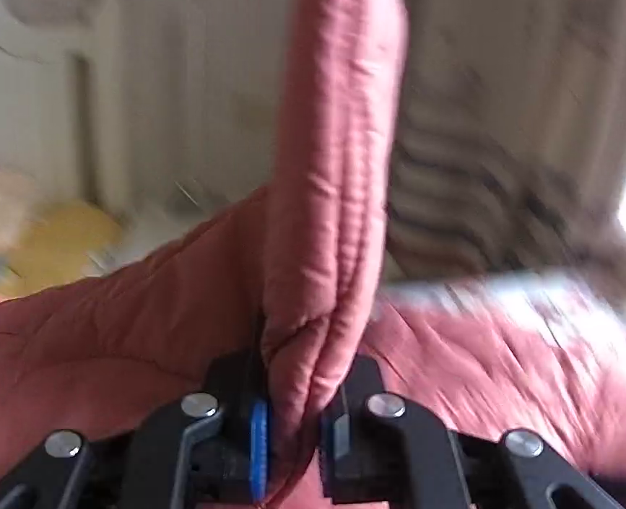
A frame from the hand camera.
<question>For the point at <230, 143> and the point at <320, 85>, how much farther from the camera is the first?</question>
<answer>39.0 inches.</answer>
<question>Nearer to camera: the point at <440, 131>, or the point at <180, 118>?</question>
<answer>The point at <440, 131>.</answer>
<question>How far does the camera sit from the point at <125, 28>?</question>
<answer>34.1 inches.</answer>
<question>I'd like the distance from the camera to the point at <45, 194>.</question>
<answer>37.5 inches.</answer>
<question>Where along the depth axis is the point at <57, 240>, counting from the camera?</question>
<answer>33.0 inches.</answer>
